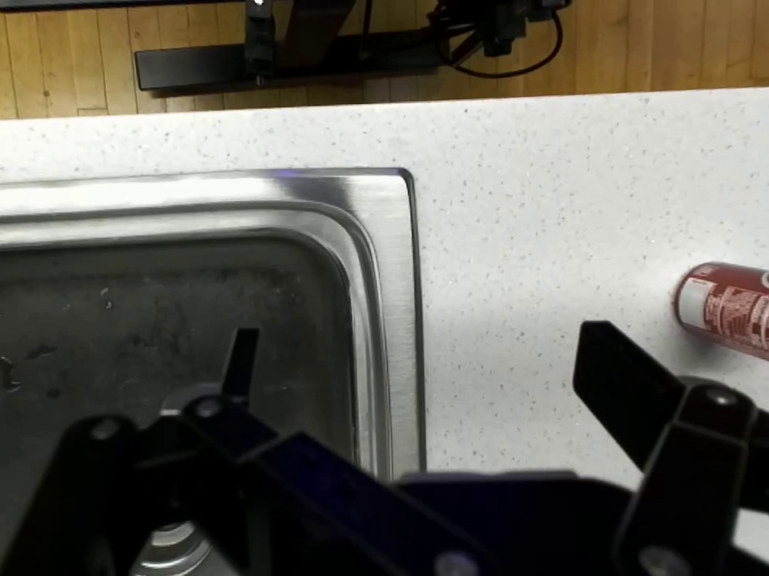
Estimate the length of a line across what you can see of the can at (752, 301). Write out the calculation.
Real size ≈ 5.5 cm
Endpoints: (743, 351), (758, 269)
Size in the image = √((758 - 743)² + (351 - 269)²) = 83 px
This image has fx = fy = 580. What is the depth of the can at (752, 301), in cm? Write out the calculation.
Distance from the camera = focal length · real size / size in the image = 580 · 5.5 / 83 = 38.4 cm
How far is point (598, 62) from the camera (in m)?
1.348
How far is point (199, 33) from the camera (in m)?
1.239
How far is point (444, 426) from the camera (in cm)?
43.1
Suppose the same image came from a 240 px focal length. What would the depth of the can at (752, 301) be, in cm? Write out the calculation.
Distance from the camera = focal length · real size / size in the image = 240 · 5.5 / 83 = 15.9 cm
